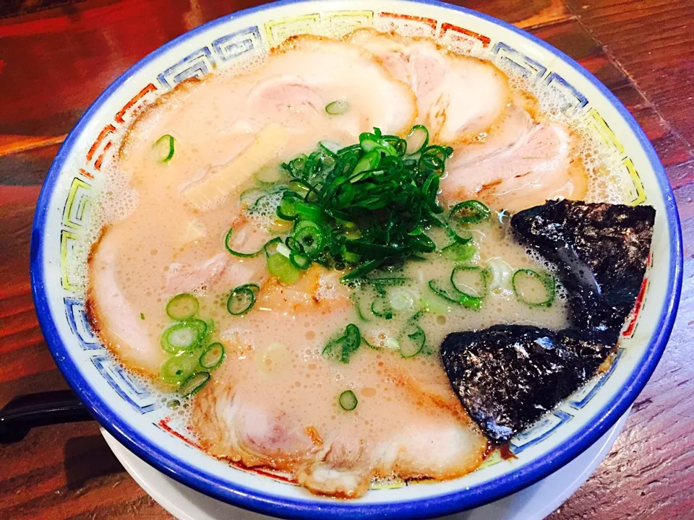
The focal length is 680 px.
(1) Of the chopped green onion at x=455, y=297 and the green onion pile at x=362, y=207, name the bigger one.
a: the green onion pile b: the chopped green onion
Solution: a
